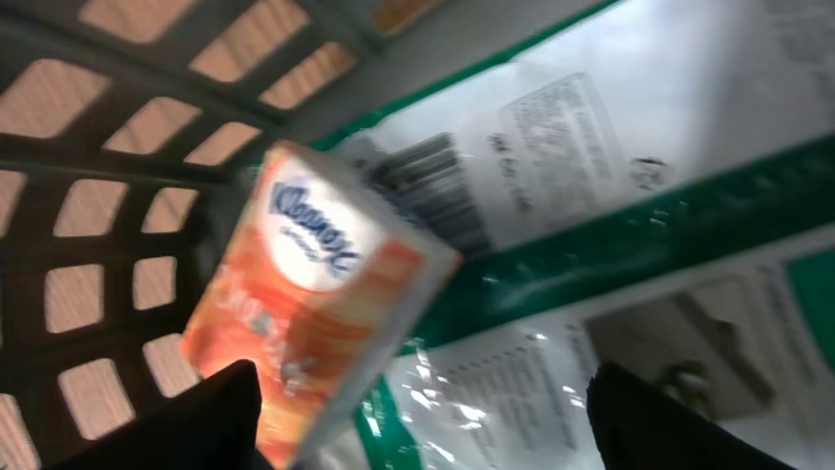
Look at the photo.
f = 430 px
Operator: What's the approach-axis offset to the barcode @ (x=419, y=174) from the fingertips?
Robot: approximately 4.6 centimetres
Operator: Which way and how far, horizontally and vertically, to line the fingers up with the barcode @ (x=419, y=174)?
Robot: right 0.0 centimetres; up 3.4 centimetres
